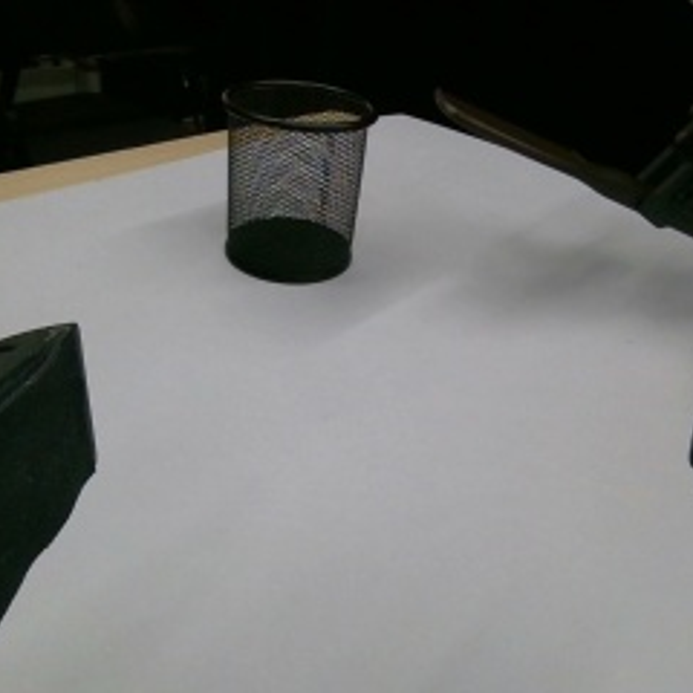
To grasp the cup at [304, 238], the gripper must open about 7.5 cm.
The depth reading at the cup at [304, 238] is 37.1 cm.
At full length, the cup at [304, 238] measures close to 12.7 cm.
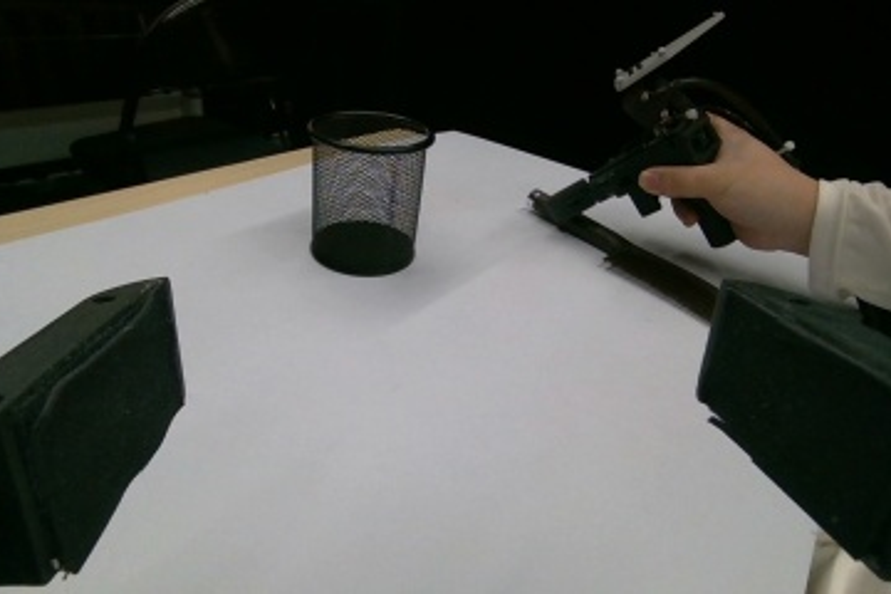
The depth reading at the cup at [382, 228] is 38.4 cm.
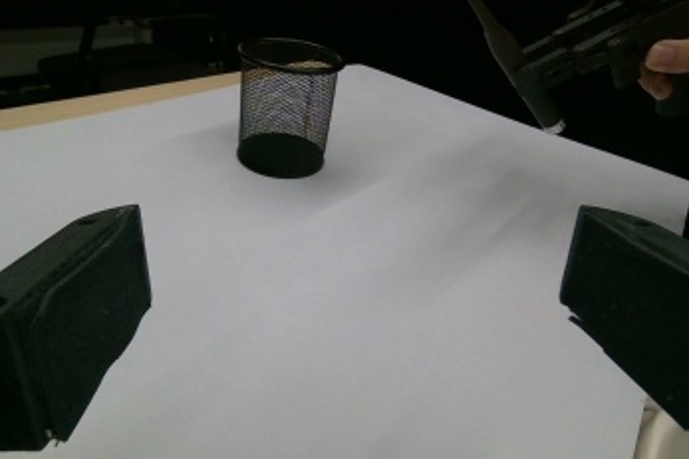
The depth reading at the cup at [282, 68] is 32.5 cm.
